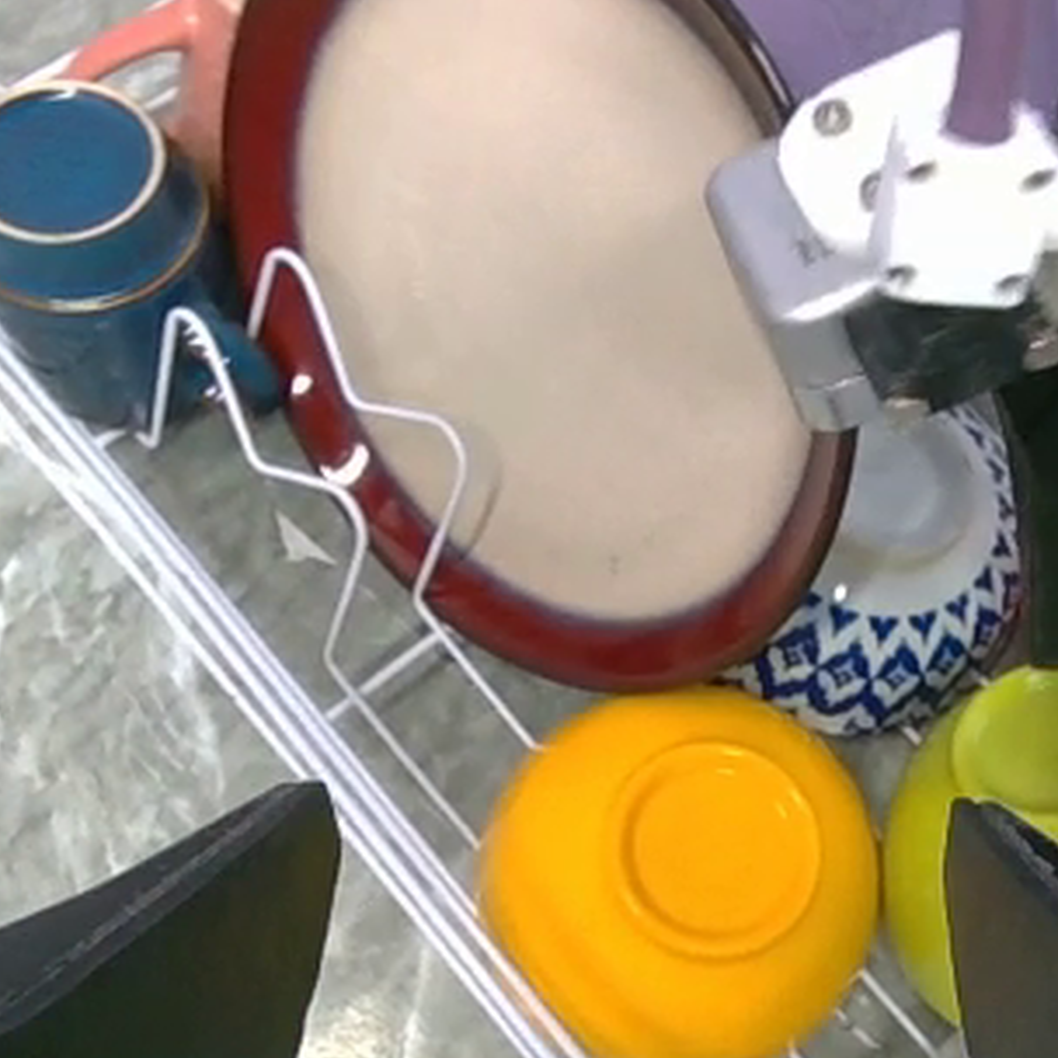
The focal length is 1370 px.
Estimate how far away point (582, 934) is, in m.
0.330
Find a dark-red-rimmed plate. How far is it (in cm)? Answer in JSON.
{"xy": [492, 81], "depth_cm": 31.1}
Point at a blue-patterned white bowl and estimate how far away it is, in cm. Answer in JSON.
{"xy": [917, 589], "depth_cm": 36.9}
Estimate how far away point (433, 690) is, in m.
0.417
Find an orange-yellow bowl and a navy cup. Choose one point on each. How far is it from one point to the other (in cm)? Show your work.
Orange-yellow bowl: pixel (676, 857), depth ≈ 32.9 cm
Navy cup: pixel (81, 214), depth ≈ 33.0 cm
Offset in the image plane ≈ 21.4 cm
Depth offset = 33.0 − 32.9 = 0.1 cm
Total distance = √(offset in the image plane² + depth offset²) = √(21.4² + 0.1²) = 21.4 cm
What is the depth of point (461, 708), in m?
0.416
